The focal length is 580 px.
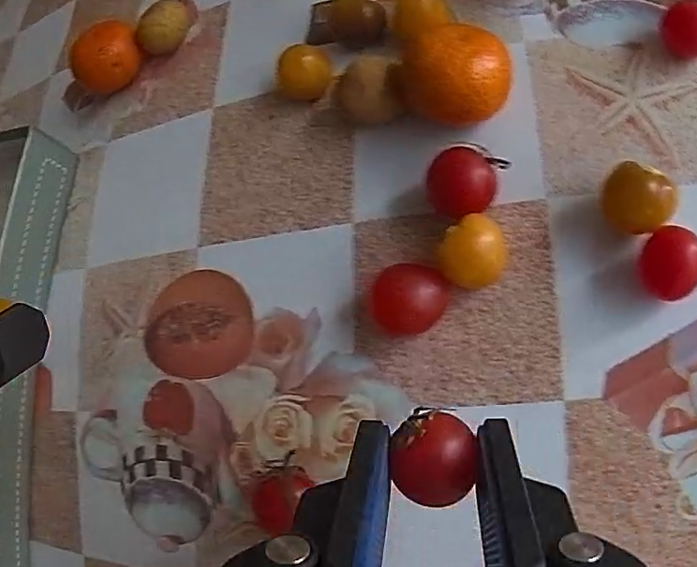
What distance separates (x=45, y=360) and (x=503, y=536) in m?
0.236

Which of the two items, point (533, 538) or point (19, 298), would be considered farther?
point (19, 298)

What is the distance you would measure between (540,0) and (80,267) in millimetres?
226

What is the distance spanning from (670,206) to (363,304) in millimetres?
101

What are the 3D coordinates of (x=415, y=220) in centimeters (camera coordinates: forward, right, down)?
(18.9, 2.2, -2.1)

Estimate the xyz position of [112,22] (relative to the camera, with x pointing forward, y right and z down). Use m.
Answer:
(0.246, -0.119, -0.126)

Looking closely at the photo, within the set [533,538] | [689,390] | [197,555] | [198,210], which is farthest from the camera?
[198,210]

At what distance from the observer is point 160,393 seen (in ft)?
0.696

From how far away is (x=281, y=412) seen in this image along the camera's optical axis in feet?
0.626

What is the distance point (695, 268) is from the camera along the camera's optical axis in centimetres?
13.7

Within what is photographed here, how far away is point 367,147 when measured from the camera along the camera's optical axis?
20.2 cm

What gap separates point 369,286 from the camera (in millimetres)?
189

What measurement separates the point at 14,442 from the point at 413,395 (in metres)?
0.183

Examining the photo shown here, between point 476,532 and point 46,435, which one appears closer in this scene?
point 476,532

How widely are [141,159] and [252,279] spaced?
0.295 feet

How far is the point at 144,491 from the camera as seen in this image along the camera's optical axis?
206 mm

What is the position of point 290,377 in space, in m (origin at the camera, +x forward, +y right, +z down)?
(0.193, -0.020, 0.031)

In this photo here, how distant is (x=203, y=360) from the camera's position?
0.683 ft

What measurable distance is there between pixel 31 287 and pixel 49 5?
0.227m

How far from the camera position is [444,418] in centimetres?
11.6

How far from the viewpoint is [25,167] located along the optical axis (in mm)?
229

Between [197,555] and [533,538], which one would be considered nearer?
[533,538]

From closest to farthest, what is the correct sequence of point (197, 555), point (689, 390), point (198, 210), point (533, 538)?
1. point (533, 538)
2. point (689, 390)
3. point (197, 555)
4. point (198, 210)
